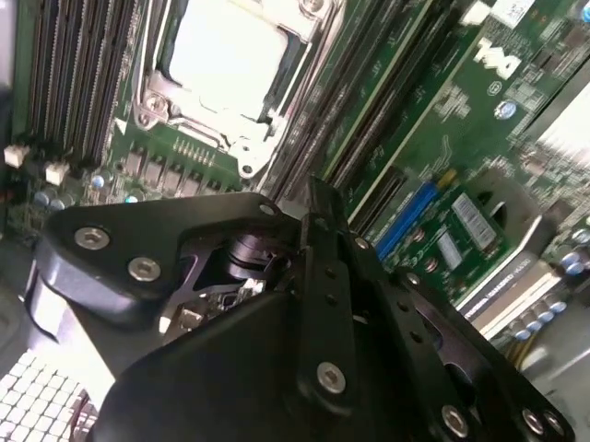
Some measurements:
What depth does the camera see the surface at x=235, y=36 at (centimeters)? Roughly is fine.
Answer: 15
What depth does the camera see the surface at x=188, y=203 at (centimeters)? Roughly is fine.
Answer: 10
What depth does the camera see the surface at x=364, y=281 at (centimeters)? Roughly is fine.
Answer: 11
What depth does the camera see the surface at x=150, y=412 at (centimeters)? Roughly is fine.
Answer: 5
What depth does the camera see the surface at x=144, y=66 at (centimeters)? Roughly is fine.
Answer: 16
What depth does the camera see the surface at x=96, y=77 at (centimeters)? Roughly is fine.
Answer: 17
